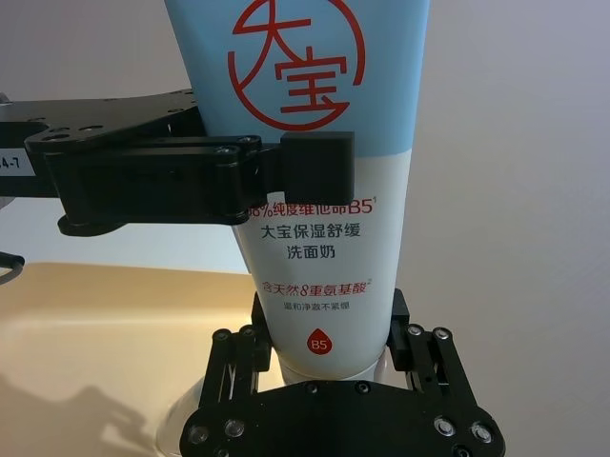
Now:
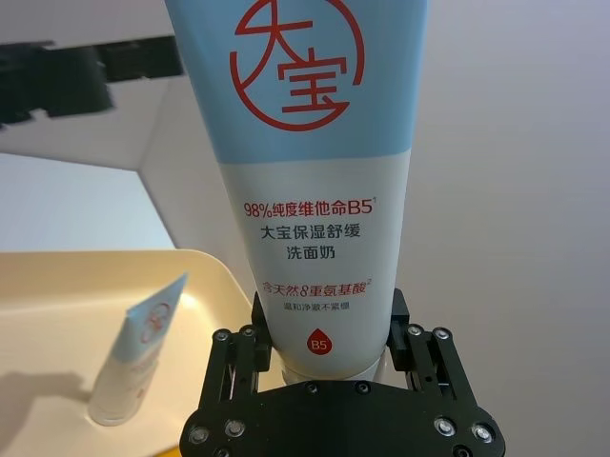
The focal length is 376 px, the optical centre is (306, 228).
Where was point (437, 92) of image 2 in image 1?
[593, 153]
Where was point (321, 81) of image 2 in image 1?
moved
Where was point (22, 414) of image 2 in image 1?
[95, 435]
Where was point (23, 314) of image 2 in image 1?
[103, 325]
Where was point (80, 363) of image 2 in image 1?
[151, 384]
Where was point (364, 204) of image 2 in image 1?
moved
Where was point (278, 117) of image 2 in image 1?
moved
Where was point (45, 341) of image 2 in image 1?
[120, 356]
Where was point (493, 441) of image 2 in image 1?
on the gripper
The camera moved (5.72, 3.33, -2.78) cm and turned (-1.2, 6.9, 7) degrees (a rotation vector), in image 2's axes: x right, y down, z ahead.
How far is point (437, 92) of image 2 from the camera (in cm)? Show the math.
In image 1: (593, 153)
Lens distortion: small
Corrected for the turn = (593, 153) rotated by (1.2, -6.9, -7) degrees = (518, 121)
Disparity in x = 518 - 437 = 81 px
Pixels from centre = 518 - 306 = 212 px
Depth = (focal length * move right - pixels from centre * move ahead) / disparity = (376 * 5.72 - 212 * (-2.78)) / 81 = (2150.72 - (-589.36)) / 81 = 2740.08 / 81 = 33.8 cm
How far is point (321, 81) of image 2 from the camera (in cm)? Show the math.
In image 1: it moved, so can't triangulate
Depth by eye: about 9.1 cm
